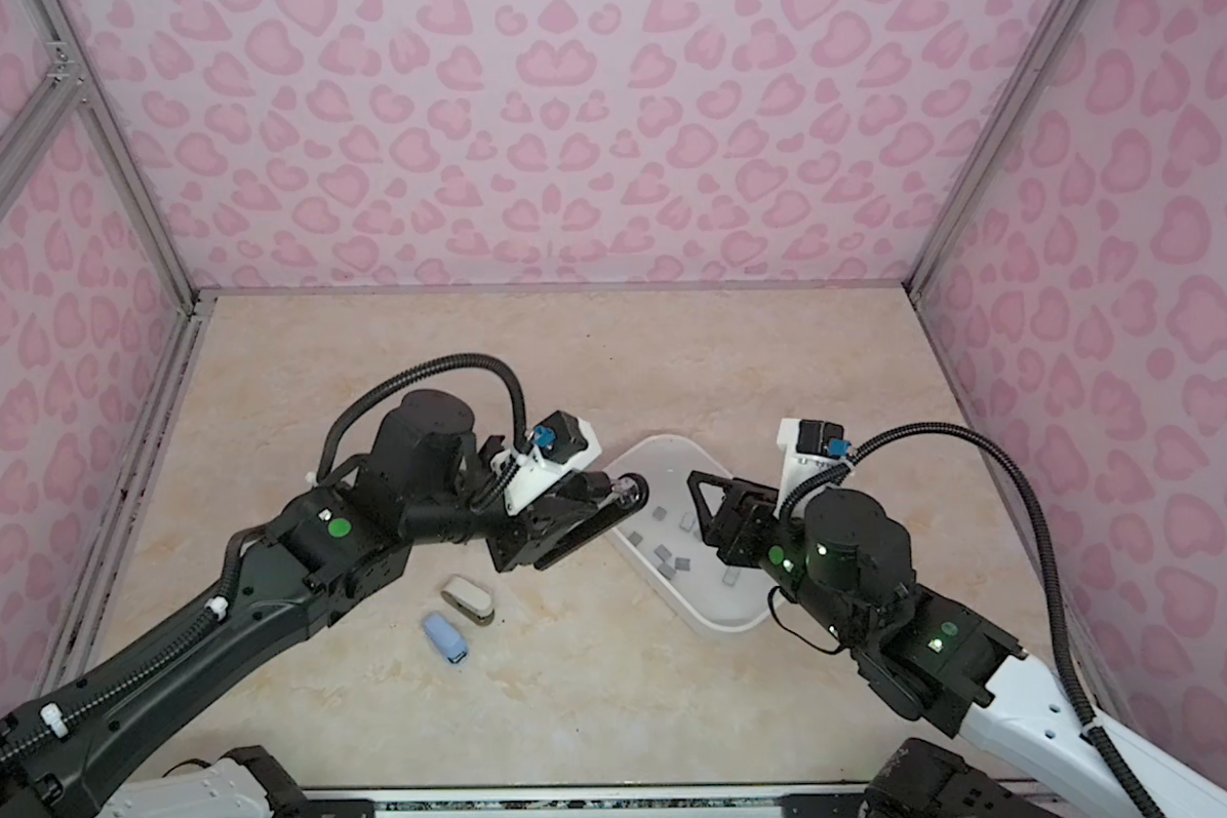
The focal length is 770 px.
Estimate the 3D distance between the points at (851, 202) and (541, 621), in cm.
76.1
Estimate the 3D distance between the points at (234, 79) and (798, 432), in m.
0.81
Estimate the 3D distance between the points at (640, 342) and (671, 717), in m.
0.53
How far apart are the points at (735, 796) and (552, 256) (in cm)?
77.1
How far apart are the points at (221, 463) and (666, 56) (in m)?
0.80
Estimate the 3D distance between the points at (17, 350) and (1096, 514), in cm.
128.4
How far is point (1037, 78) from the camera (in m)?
0.96
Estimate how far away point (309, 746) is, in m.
0.81
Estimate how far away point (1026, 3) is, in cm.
91.9
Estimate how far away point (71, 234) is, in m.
0.99
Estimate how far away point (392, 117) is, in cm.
104.0
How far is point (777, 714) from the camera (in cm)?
82.4
